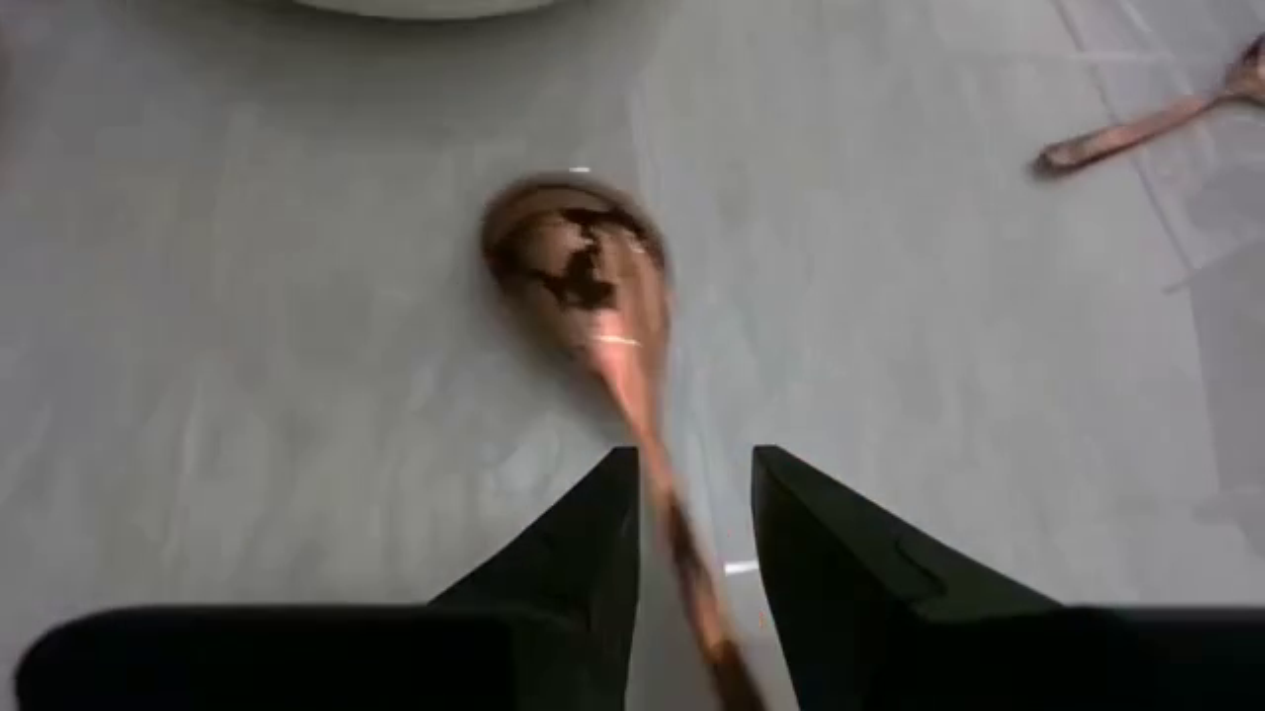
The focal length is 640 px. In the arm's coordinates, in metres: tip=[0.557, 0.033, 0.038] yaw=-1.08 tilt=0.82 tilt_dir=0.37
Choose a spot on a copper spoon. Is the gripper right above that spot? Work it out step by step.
Copper spoon: pixel (572, 257)
Where the gripper would land: (665, 508)
Error right in the picture ≈ -0.023 m
Error up in the picture ≈ 0.054 m
Picture right, in the arm's axes = (cos(yaw), sin(yaw)) = (cos(-1.08), sin(-1.08)) = (0.471, -0.882)
Picture up, in the arm's axes = (-sin(yaw), cos(yaw)) = (0.882, 0.471)
Move = error right × picture right + error up × picture up = -0.023 × (0.471, -0.882) + 0.054 × (0.882, 0.471) = (0.037, 0.046) m
Goal = tip + move = (0.557, 0.033) + (0.037, 0.046) = (0.594, 0.079) m
Distance to move = √(0.037² + 0.046²) = 0.059 m
Lined up (within 0.02 m)? 0.059 ≥ 0.02, so no
